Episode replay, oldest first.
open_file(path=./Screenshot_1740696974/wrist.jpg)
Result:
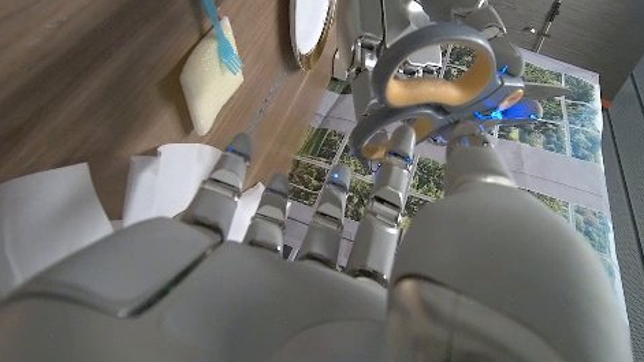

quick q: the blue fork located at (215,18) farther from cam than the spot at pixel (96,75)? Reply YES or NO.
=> YES
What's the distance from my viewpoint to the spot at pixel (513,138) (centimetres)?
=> 81.5 cm
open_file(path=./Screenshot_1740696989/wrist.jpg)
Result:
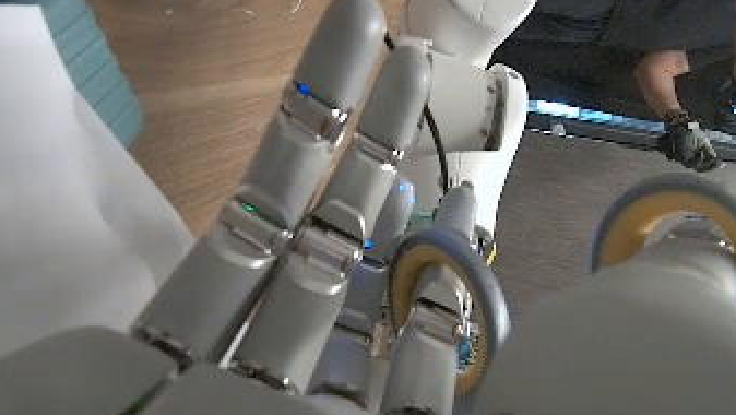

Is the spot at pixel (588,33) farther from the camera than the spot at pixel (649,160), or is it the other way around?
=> the spot at pixel (649,160)
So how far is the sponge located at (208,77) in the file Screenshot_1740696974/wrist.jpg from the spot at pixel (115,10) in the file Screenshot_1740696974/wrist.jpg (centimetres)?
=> 10.1 cm
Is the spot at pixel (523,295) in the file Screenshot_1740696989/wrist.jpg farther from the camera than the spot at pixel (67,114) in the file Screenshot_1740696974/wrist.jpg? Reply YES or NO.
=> YES
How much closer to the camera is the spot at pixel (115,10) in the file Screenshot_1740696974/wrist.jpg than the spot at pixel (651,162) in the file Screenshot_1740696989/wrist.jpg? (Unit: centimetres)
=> 163.7 cm
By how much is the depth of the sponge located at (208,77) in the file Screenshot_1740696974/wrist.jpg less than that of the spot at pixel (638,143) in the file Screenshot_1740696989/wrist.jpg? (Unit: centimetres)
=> 156.4 cm
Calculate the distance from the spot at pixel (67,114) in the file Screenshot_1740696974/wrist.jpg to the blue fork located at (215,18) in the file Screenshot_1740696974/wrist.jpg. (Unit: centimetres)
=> 16.6 cm
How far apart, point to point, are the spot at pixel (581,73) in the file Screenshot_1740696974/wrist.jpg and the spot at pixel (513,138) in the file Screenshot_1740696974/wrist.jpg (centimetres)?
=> 47.2 cm
